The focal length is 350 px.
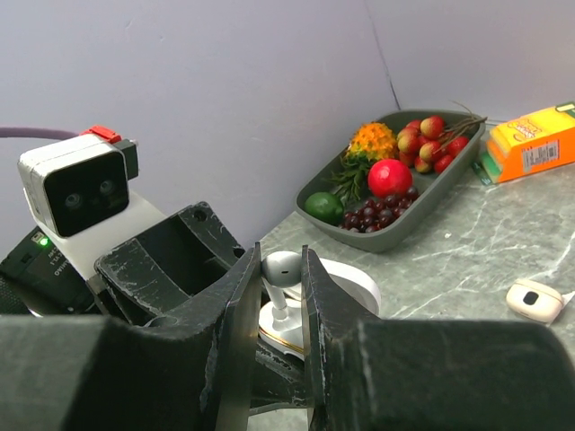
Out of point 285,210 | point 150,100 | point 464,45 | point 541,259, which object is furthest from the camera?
point 285,210

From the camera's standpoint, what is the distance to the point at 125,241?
0.635 ft

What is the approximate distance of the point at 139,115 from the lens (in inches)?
23.96

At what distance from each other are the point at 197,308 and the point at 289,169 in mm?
725

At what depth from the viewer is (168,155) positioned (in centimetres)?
65.3

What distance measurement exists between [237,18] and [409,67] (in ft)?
1.317

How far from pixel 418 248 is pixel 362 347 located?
565mm

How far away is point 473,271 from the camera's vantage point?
1.624 ft

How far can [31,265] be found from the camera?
0.217 m

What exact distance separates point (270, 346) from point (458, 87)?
75.7cm

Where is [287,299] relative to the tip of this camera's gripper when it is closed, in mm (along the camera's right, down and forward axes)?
(2, 22, 16)

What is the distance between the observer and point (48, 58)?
522 millimetres

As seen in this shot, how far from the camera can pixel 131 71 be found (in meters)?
0.583

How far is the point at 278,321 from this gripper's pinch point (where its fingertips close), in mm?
31

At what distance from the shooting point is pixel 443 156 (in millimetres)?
644

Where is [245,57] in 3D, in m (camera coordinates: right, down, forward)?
(-0.093, -0.298, 0.674)

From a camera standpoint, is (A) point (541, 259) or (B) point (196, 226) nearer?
(B) point (196, 226)

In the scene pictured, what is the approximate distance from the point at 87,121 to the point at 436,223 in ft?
1.961

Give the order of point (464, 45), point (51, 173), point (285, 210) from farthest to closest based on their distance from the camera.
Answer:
point (285, 210)
point (464, 45)
point (51, 173)

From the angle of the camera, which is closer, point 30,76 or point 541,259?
point 541,259

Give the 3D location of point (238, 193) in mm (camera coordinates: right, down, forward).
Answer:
(-118, -43, 751)

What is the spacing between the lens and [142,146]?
2.049 feet

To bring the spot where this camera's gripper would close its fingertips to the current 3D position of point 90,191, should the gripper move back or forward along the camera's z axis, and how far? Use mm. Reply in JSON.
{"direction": "forward", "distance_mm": 28}

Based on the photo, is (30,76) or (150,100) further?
(150,100)

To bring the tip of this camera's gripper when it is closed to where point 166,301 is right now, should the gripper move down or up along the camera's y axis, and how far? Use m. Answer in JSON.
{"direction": "down", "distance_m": 0.023}

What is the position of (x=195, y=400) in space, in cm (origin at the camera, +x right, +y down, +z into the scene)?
(-1.8, 3.4, 6.4)

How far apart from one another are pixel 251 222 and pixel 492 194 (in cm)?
47.5
